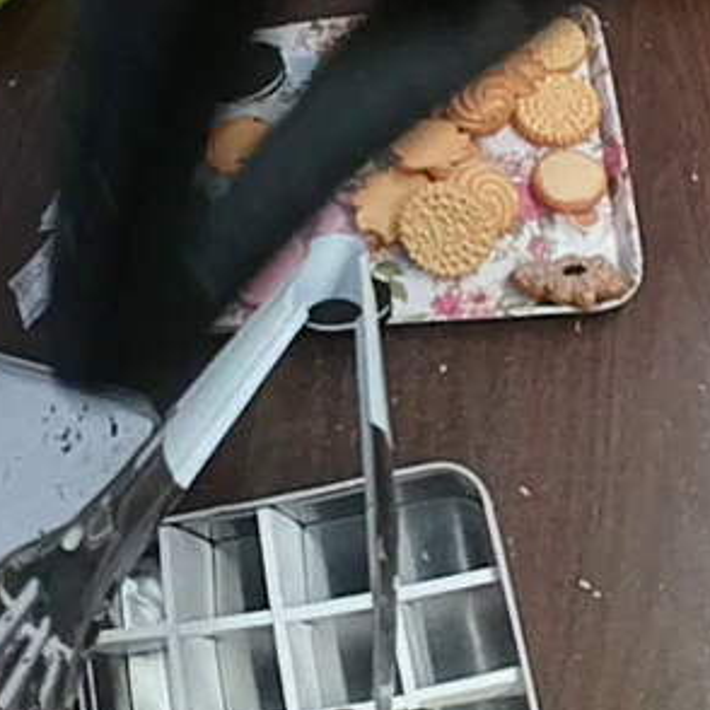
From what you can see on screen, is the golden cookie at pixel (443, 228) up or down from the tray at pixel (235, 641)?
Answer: up
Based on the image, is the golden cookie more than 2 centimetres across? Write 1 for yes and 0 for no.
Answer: 1
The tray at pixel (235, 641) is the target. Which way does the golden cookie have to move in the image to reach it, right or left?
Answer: left
